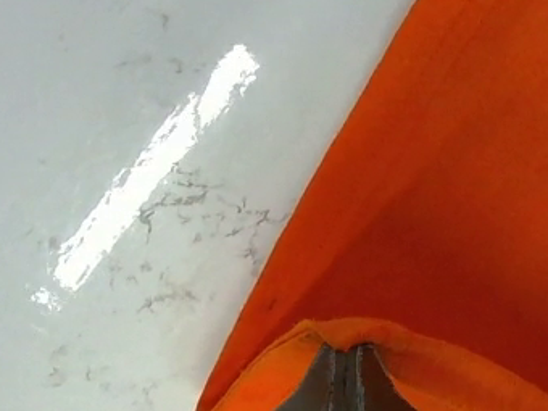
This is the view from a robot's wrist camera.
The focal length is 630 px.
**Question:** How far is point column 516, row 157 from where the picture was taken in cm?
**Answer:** ~19.5 cm

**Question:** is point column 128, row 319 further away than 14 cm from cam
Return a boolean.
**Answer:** true

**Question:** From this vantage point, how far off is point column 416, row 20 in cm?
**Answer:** ~18.9 cm

